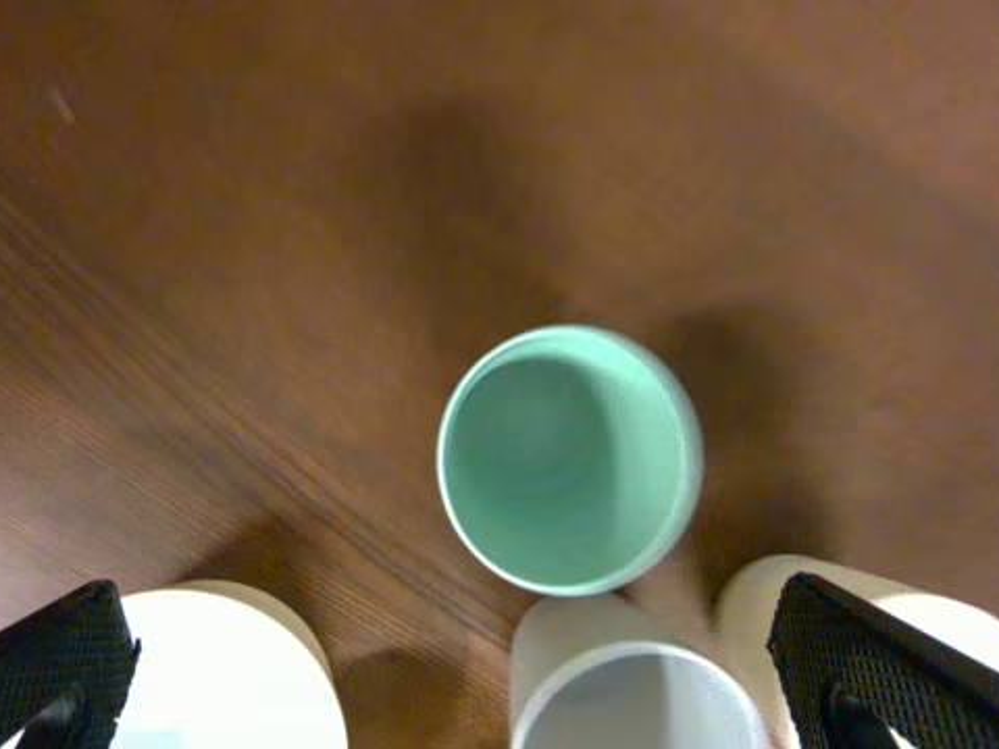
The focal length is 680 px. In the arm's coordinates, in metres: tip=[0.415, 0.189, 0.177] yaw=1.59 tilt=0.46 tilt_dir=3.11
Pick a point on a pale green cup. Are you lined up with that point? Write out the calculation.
Pale green cup: at (571, 444)
Spot straight below the gripper: (447, 493)
Offset right in the picture ~ 0.048 m
Offset up in the picture ~ 0.008 m
Picture right, in the arm's axes = (cos(yaw), sin(yaw)) = (cos(1.59), sin(1.59)) = (-0.019, 1.000)
Picture up, in the arm's axes = (-sin(yaw), cos(yaw)) = (-1.000, -0.019)
Move = offset right * picture right + offset up * picture up = 0.048 * (-0.019, 1.000) + 0.008 * (-1.000, -0.019) = (-0.009, 0.048) m
New position = tip + move = (0.415, 0.189) + (-0.009, 0.048) = (0.406, 0.237) m
Distance to move = sqrt((-0.009)**2 + 0.048**2) = 0.049 m
Lined up (within 0.02 m)? 0.049 >= 0.02, so no
